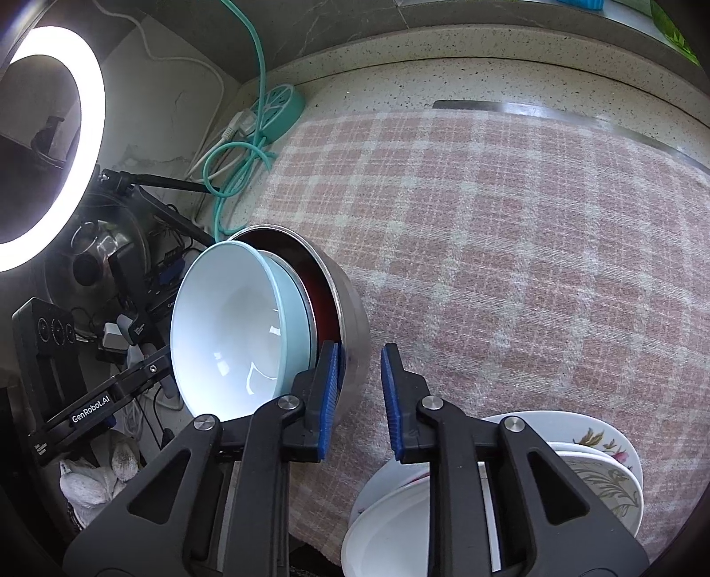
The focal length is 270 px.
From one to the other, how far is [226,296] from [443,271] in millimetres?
142

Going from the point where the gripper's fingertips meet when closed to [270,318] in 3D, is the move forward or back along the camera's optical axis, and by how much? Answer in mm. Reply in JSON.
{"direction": "forward", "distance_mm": 28}

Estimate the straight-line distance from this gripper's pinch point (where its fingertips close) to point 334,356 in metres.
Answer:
0.024

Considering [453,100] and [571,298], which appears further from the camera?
[453,100]

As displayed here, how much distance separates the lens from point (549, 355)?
129mm

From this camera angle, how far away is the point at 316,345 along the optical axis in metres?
0.122

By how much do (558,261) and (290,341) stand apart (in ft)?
0.529

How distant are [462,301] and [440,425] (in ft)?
0.352

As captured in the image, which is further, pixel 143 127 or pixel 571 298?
pixel 143 127

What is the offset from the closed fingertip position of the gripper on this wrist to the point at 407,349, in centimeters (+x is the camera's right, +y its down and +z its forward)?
(3.2, 0.8, 4.5)

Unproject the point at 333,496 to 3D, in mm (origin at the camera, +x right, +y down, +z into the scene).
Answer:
(-18, 176, 171)

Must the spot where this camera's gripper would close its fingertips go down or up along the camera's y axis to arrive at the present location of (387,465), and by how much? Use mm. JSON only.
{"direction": "down", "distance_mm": 73}

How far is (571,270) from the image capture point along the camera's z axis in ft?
0.434

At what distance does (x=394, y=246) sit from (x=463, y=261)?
0.051 m

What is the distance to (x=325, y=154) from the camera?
9.89 inches

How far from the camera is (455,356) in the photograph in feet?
0.516

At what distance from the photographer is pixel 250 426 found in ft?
0.214

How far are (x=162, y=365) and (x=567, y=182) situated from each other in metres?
0.311

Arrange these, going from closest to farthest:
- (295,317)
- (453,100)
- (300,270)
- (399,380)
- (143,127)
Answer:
(399,380)
(295,317)
(300,270)
(453,100)
(143,127)

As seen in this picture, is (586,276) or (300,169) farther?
(300,169)

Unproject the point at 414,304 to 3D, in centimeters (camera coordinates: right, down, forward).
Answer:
(3.9, 1.6, 17.8)

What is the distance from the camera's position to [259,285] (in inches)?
6.12

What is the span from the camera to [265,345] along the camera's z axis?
6.23 inches

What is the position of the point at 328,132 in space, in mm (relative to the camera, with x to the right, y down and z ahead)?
(-29, -157, 261)

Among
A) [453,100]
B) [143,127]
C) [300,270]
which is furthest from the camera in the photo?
[143,127]

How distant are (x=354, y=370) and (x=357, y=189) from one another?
15.3cm

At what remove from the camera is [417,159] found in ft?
0.664
